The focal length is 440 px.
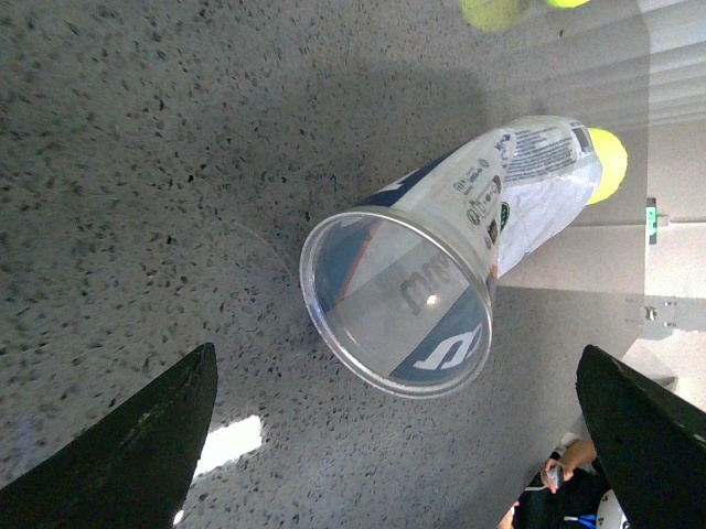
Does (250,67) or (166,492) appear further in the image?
(250,67)

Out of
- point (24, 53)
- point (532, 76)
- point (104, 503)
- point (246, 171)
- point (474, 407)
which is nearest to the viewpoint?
point (104, 503)

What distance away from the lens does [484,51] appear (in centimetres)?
30.7

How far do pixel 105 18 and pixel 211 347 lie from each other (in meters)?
0.093

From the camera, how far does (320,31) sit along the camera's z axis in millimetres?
179

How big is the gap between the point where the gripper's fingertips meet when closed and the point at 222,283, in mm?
71

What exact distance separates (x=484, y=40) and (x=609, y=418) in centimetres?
29.3

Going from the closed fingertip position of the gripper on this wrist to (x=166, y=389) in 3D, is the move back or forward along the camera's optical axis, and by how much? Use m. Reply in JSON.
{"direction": "back", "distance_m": 0.020}

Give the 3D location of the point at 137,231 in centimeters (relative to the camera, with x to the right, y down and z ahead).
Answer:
(-6.1, -1.1, 12.4)

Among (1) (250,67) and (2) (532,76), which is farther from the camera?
(2) (532,76)

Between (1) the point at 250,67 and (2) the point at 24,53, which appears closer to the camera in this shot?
(2) the point at 24,53

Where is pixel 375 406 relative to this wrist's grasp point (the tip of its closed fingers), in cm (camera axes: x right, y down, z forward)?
(0.2, 4.5, 11.5)

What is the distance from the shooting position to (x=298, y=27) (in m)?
0.170

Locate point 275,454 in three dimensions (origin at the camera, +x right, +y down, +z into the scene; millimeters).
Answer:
(-29, 70, 167)

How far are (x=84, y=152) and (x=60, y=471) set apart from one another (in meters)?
0.082

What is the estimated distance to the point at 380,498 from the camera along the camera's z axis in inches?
8.72

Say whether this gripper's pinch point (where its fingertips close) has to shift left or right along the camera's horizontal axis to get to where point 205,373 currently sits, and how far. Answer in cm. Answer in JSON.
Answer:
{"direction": "left", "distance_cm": 4.1}

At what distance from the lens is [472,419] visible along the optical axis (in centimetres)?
30.7

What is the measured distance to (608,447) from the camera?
3.52 inches

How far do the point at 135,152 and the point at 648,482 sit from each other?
0.465ft

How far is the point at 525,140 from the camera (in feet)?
0.738

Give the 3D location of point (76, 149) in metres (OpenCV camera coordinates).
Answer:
(-0.070, -0.031, 0.111)

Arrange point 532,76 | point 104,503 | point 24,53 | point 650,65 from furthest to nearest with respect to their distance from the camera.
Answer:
point 650,65 → point 532,76 → point 24,53 → point 104,503

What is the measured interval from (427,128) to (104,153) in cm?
17.9

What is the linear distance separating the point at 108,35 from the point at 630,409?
152 millimetres

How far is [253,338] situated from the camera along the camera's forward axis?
0.517 ft

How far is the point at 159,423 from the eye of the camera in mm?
75
